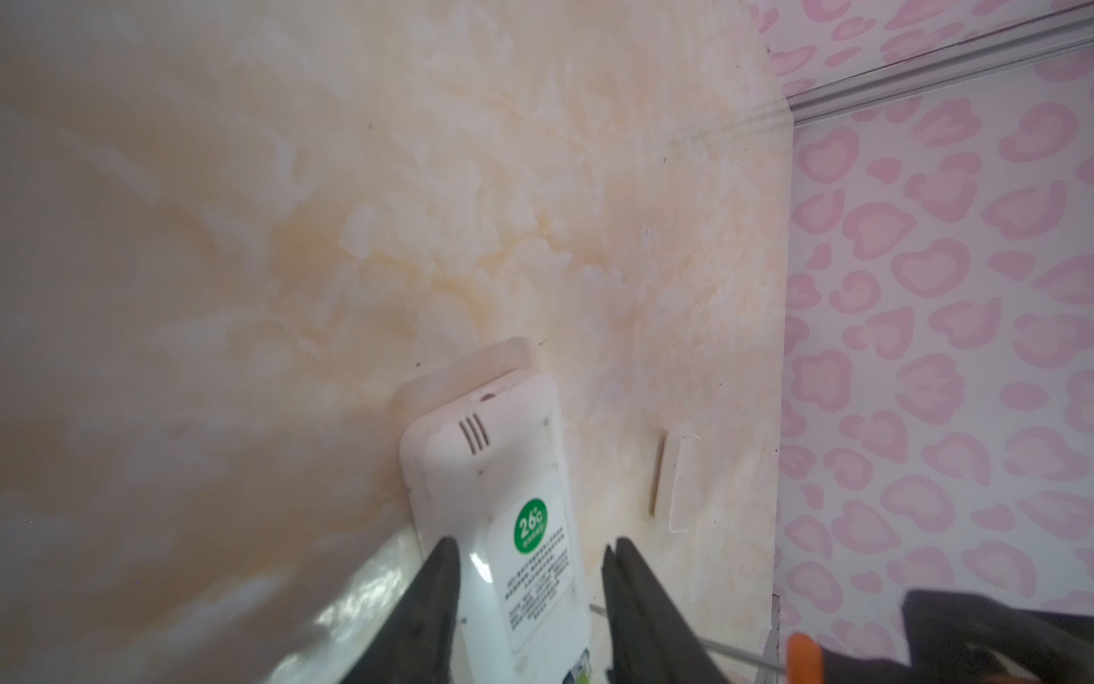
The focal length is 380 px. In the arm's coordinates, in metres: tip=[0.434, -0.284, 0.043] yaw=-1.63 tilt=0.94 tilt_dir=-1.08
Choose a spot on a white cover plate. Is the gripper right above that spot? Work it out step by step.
White cover plate: at (671, 479)
Where the gripper would land: (490, 543)
Gap right in the image ≈ 0.148 m
Gap up in the image ≈ -0.026 m, ignoring height (the point only appears above the landing spot because of the viewpoint)
Image right, in the arm's axes = (cos(yaw), sin(yaw)) = (cos(-1.63), sin(-1.63)) = (-0.059, -0.998)
Image up, in the arm's axes = (-sin(yaw), cos(yaw)) = (0.998, -0.059)
Move = gap right × image right + gap up × image up = 0.148 × (-0.059, -0.998) + (-0.026) × (0.998, -0.059) = (-0.035, -0.146) m
Target = tip + move = (0.434, -0.284) + (-0.035, -0.146) = (0.399, -0.430) m
Distance to move = √((-0.035)² + (-0.146)²) = 0.150 m
Lined up (within 0.02 m)? 0.150 ≥ 0.02, so no
